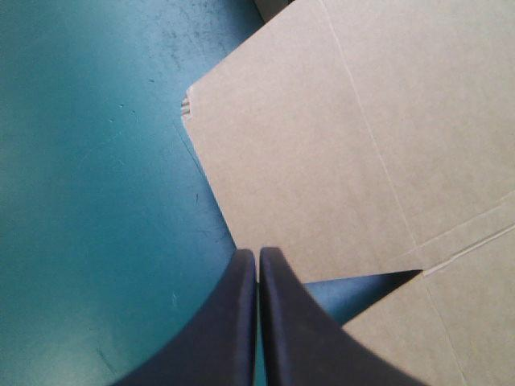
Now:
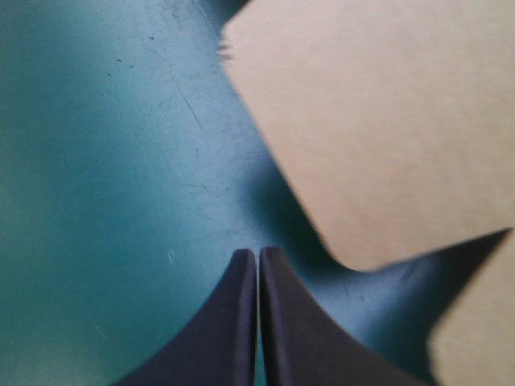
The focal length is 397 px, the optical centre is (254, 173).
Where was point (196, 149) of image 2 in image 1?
[196, 195]
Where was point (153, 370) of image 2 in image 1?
on the gripper
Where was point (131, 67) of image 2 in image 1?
[133, 111]
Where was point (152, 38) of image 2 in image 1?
[152, 80]
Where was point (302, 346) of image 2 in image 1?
on the gripper
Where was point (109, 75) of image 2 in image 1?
[112, 120]
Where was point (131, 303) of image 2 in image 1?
[139, 342]
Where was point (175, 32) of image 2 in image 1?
[174, 74]
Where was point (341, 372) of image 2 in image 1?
on the gripper
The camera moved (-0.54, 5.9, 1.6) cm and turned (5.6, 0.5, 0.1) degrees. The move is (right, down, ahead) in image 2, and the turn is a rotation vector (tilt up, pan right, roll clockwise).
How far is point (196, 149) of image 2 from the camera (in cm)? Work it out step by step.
In image 1: (196, 195)
Lens distortion: small
With the camera's turn undone = (196, 195) rotated by (-5.6, -0.5, -0.1) degrees = (192, 234)
Parallax in y = 234 - 149 = 85 px
Pixels from centre = 234 - 173 = 61 px
Depth = (focal length × move down - pixels from centre × move ahead) / parallax = (397 × 5.9 - 61 × 1.6) / 85 = (2342.3 - 97.6) / 85 = 2244.7 / 85 = 26.4 cm
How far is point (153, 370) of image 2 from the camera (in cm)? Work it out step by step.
In image 1: it moves with the camera, so can't triangulate
Depth by eye ≈ 6.2 cm
